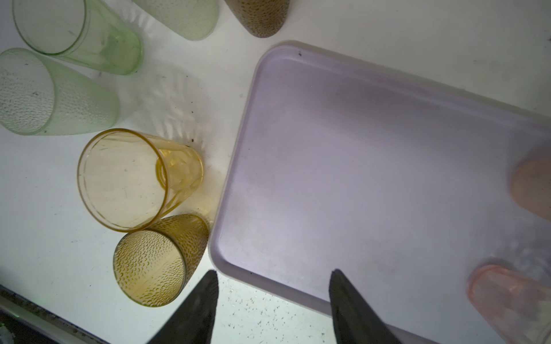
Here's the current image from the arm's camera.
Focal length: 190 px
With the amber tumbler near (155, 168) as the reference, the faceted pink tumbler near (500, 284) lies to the right in the picture.
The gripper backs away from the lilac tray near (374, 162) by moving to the left.
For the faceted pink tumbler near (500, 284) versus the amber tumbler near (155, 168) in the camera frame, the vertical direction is down.
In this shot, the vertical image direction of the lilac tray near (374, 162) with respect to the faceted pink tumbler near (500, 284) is up.
